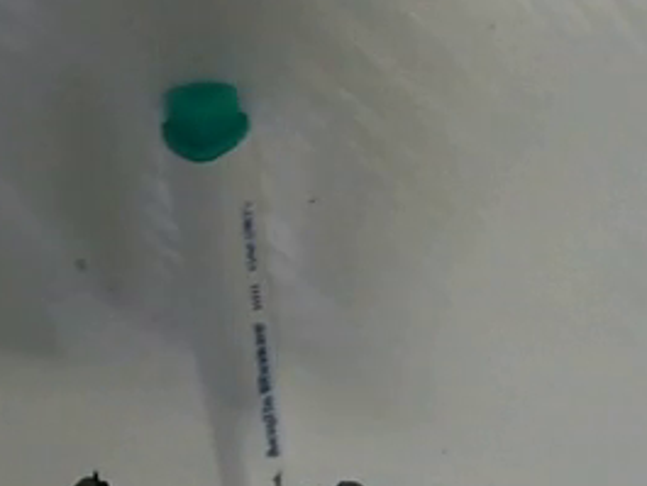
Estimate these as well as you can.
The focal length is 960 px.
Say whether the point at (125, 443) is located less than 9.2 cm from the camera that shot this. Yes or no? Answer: No
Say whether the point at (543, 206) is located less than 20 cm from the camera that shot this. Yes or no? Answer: Yes
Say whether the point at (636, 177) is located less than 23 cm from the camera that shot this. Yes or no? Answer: Yes
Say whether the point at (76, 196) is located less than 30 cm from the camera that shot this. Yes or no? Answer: Yes
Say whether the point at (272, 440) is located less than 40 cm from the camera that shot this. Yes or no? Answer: Yes
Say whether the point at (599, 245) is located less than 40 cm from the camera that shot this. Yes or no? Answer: Yes
